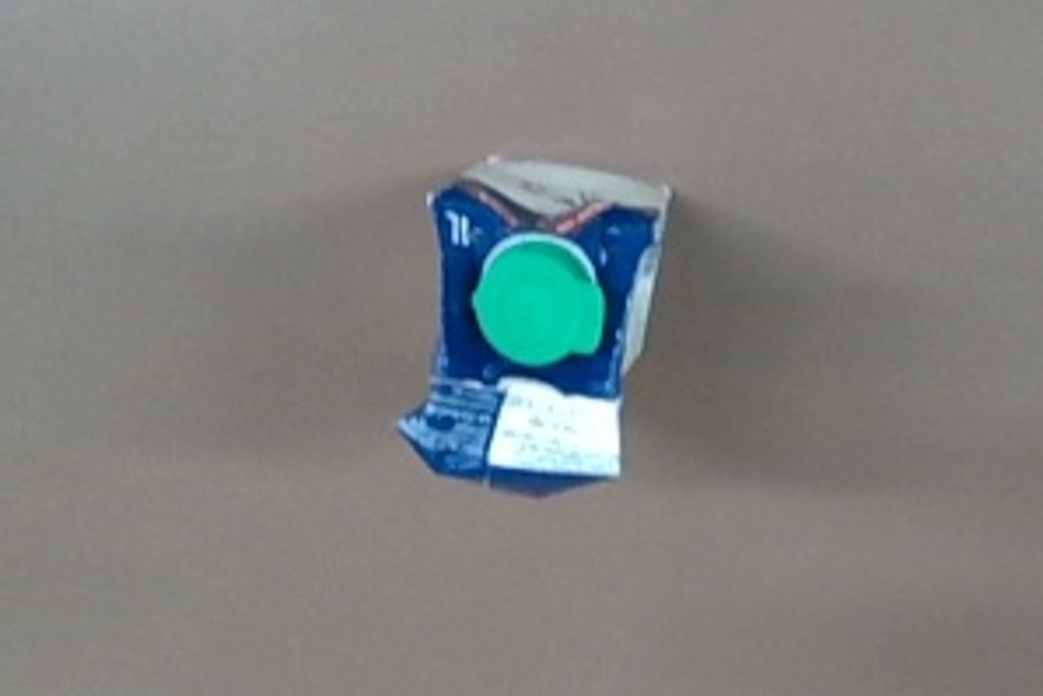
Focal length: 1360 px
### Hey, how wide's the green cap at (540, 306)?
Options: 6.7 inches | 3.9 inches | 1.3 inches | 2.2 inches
1.3 inches

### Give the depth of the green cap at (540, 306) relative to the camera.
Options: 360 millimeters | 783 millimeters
360 millimeters

